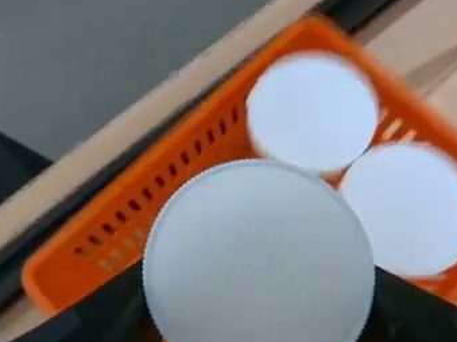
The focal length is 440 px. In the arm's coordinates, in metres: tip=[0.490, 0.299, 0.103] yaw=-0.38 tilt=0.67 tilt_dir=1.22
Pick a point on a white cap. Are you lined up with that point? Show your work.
White cap: pixel (260, 275)
Spot straight below the gripper: (255, 274)
Error right in the image ≈ -0.001 m
Error up in the image ≈ -0.005 m
Image right, in the arm's axes = (cos(yaw), sin(yaw)) = (cos(-0.38), sin(-0.38)) = (0.929, -0.371)
Image up, in the arm's axes = (-sin(yaw), cos(yaw)) = (0.371, 0.929)
Move = error right × image right + error up × image up = -0.001 × (0.929, -0.371) + (-0.005) × (0.371, 0.929) = (-0.003, -0.004) m
New position = tip + move = (0.490, 0.299) + (-0.003, -0.004) = (0.487, 0.295) m
Length of the move = √((-0.003)² + (-0.004)²) = 0.005 m
Lined up (within 0.02 m)? 0.005 < 0.02, so yes
